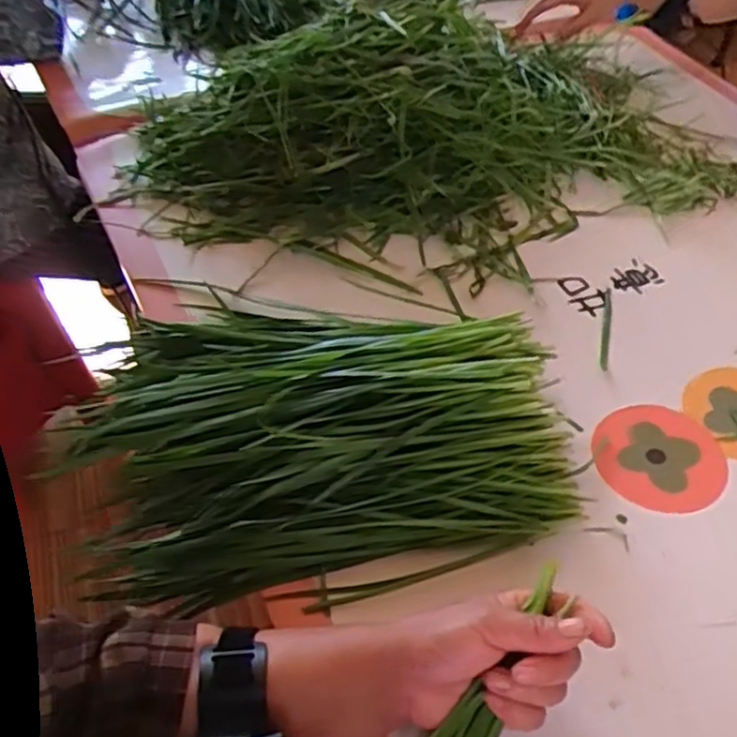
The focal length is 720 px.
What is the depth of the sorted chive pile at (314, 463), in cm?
51.8
